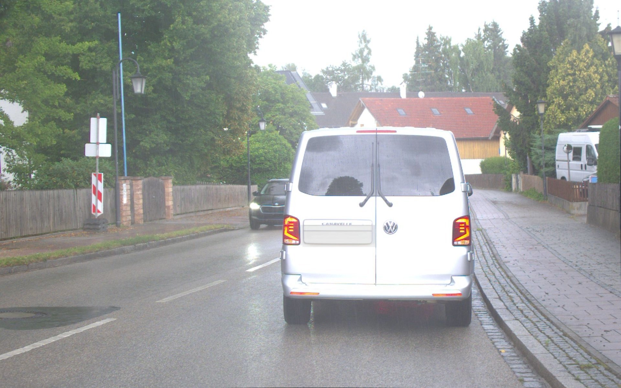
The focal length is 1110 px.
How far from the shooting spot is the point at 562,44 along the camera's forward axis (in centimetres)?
5196

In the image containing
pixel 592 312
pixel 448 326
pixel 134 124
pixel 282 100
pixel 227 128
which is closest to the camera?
pixel 448 326

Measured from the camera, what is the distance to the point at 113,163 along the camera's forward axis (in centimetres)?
3038

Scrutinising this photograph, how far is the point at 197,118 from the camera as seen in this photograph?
37498mm

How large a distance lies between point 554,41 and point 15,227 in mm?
34748

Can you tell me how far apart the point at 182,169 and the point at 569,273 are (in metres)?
24.5

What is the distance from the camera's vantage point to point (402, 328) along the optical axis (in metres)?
10.0

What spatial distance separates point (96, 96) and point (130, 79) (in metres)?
3.21

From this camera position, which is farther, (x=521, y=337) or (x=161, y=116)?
(x=161, y=116)

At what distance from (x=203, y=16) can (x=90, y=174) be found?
9416mm

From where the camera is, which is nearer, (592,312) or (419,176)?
(419,176)

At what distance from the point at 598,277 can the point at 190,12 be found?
2443 centimetres

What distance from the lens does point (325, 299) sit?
33.2ft

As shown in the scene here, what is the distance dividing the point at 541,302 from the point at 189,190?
90.7 ft

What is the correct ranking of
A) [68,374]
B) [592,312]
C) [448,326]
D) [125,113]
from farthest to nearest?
1. [125,113]
2. [592,312]
3. [448,326]
4. [68,374]

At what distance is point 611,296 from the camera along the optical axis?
1239cm

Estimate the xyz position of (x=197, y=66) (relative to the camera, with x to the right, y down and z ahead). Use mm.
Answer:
(-3663, -4077, 36638)

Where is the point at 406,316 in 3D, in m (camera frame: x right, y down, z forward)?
(0.89, 1.14, 10.10)

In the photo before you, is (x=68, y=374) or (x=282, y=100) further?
(x=282, y=100)

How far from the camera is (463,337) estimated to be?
10.0 m

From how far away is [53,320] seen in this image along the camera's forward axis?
11.3 m

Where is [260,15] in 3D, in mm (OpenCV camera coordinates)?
(-1894, -6882, 43885)

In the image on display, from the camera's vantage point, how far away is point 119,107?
34.7 metres
